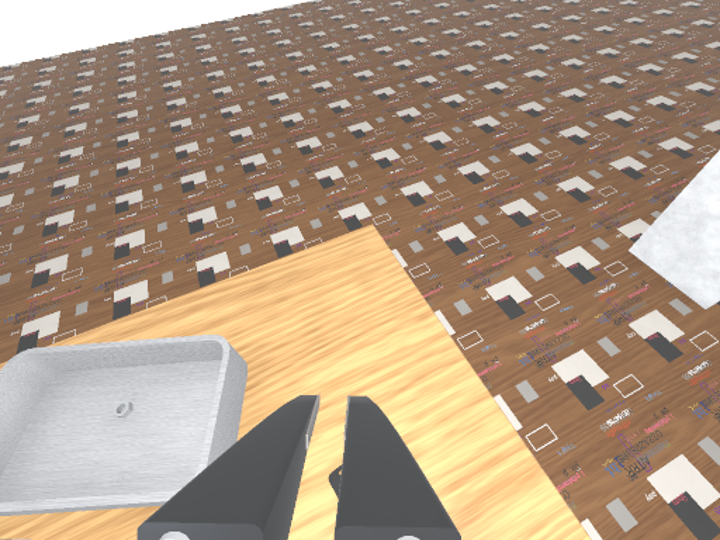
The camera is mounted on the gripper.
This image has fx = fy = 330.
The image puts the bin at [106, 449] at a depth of 35.5 centimetres.
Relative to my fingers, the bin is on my left.
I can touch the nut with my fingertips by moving 27.1 centimetres to the left, 14.0 centimetres down and 24.5 centimetres forward.
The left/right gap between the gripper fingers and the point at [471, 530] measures 10.9 centimetres to the right.
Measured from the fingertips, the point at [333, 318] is 32.3 centimetres away.
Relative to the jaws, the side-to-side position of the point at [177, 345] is 20.1 centimetres to the left.
